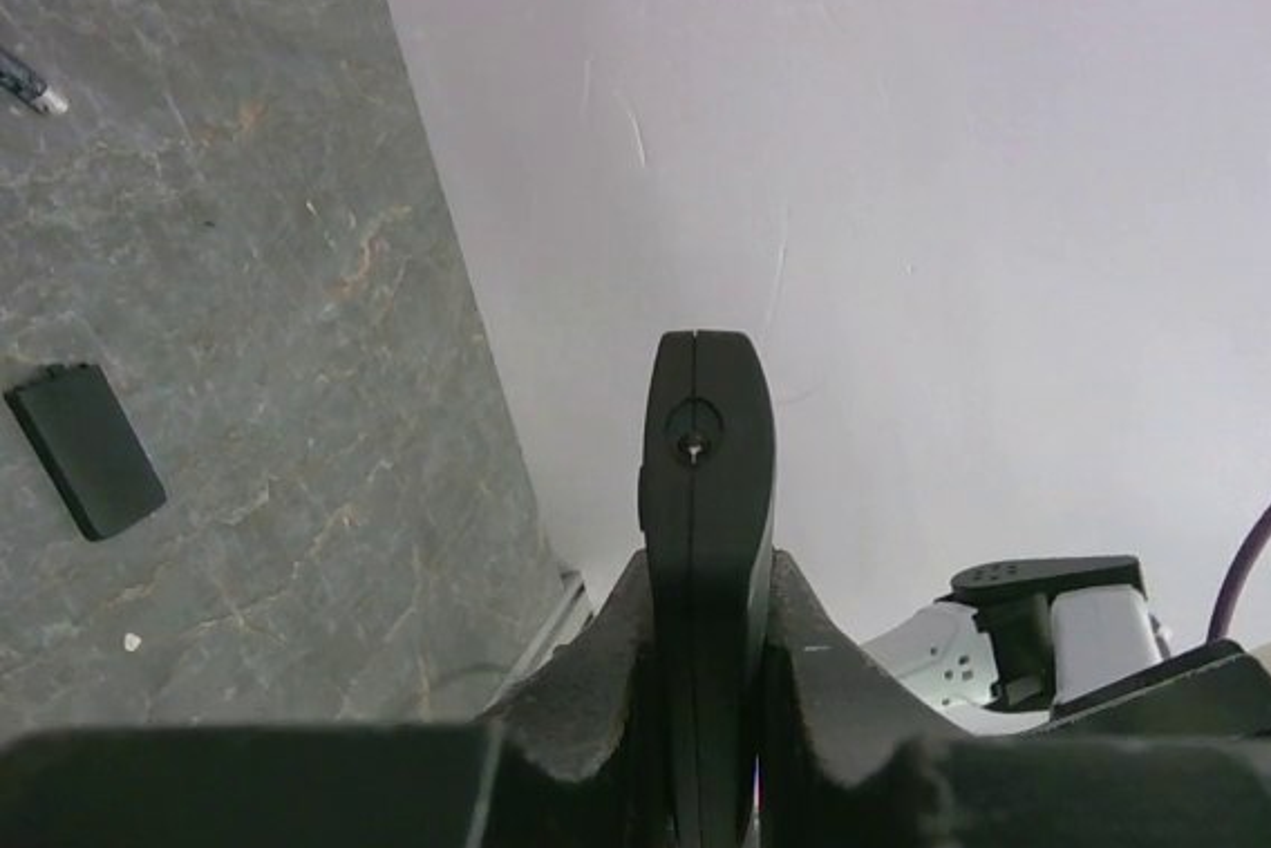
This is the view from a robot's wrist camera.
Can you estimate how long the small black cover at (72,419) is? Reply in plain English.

It's 0.060m long.

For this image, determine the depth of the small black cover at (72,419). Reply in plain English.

Its depth is about 0.299m.

